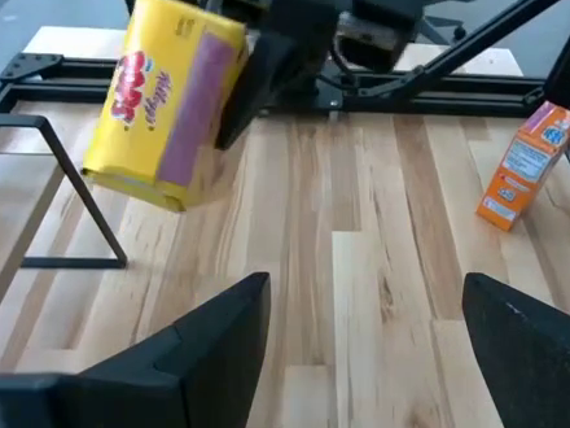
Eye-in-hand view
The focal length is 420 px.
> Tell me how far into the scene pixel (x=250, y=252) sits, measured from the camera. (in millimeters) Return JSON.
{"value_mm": 437}
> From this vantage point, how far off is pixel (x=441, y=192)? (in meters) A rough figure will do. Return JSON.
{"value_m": 0.48}
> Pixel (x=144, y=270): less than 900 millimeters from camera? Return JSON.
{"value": true}
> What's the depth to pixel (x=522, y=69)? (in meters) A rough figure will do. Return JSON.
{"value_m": 0.64}
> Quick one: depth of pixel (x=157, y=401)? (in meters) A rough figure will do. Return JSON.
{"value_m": 0.05}
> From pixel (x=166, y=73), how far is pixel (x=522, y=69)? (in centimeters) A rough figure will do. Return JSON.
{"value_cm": 68}
